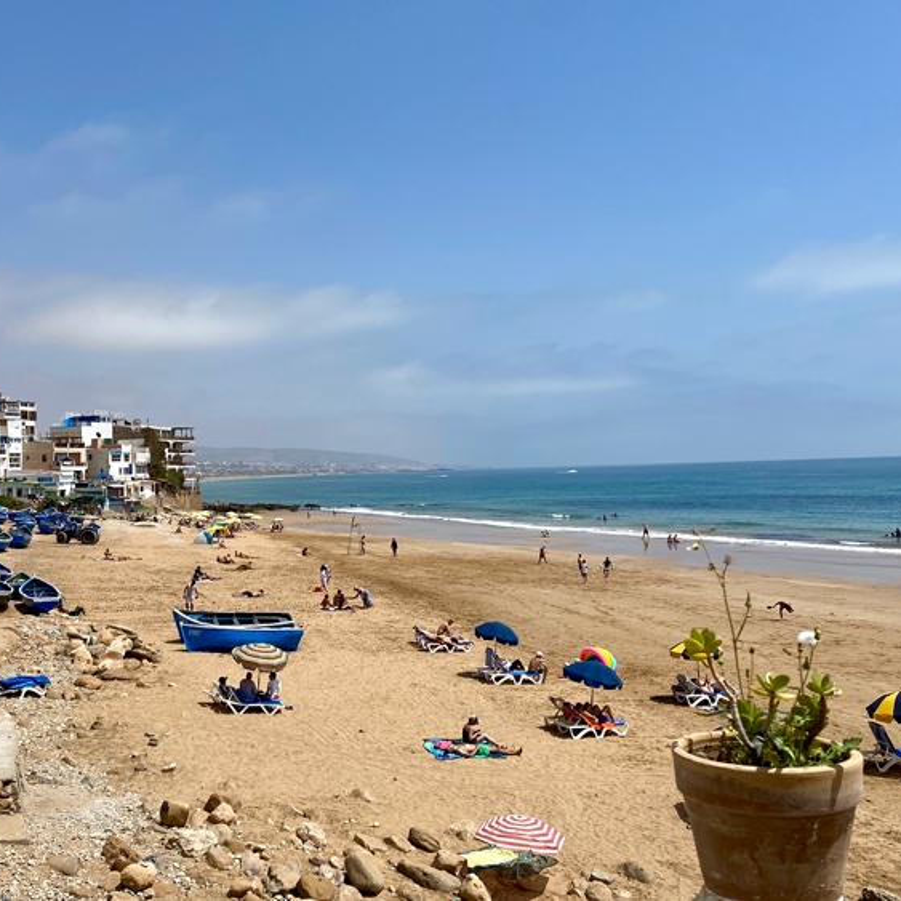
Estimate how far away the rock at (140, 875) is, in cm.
850.0
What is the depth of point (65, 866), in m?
8.672
